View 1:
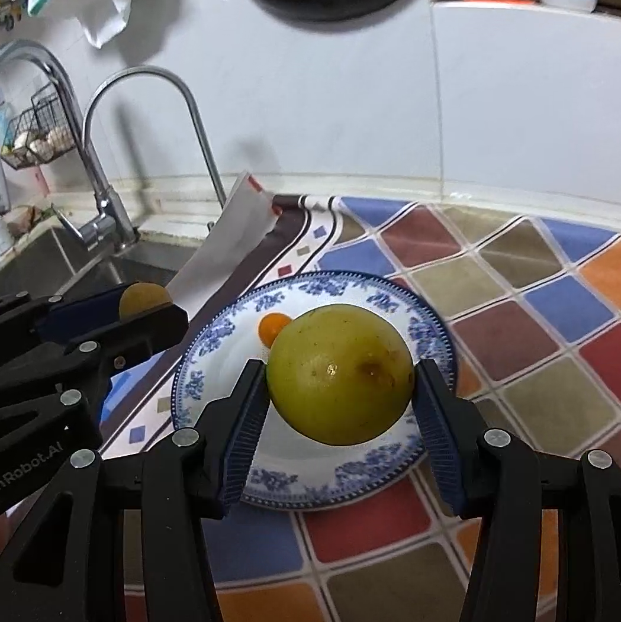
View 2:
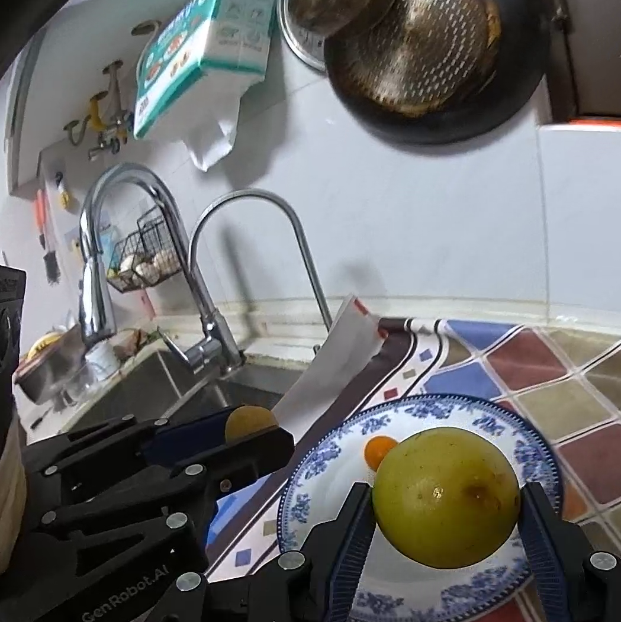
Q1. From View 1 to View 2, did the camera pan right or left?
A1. left

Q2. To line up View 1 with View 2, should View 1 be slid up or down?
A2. down

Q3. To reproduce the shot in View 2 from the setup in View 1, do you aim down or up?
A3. up

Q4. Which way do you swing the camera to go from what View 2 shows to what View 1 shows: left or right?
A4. right

